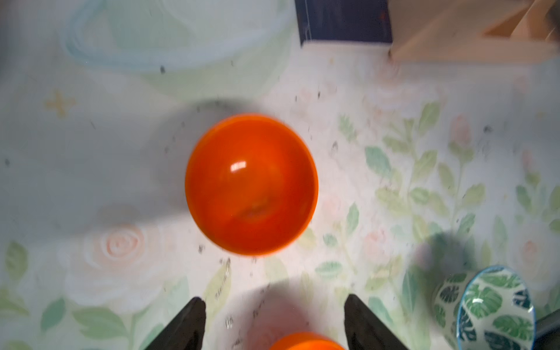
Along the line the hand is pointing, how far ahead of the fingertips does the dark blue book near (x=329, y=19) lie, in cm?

That'd be 23.9 cm.

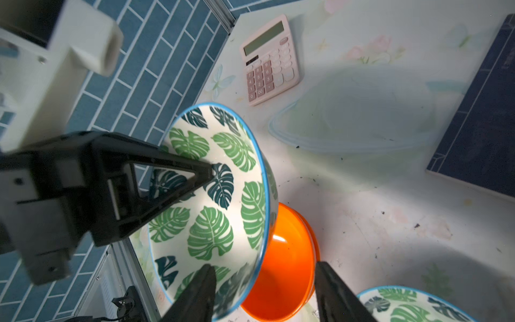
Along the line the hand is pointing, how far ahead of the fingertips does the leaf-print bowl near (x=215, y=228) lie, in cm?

That'd be 6.2 cm.

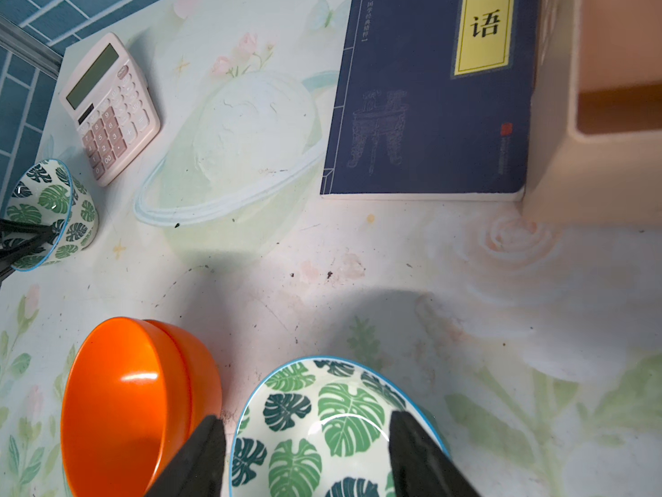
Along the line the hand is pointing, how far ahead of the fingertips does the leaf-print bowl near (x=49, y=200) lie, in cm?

That'd be 29.7 cm.

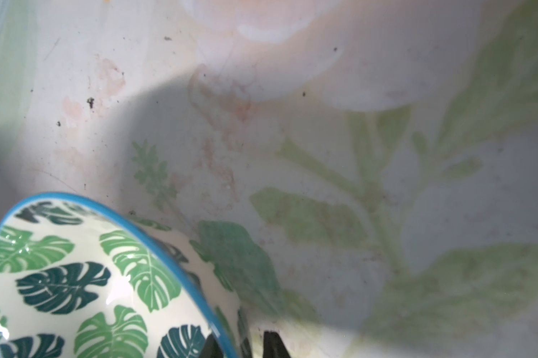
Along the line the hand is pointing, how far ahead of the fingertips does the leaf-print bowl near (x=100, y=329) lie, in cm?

That'd be 2.5 cm.

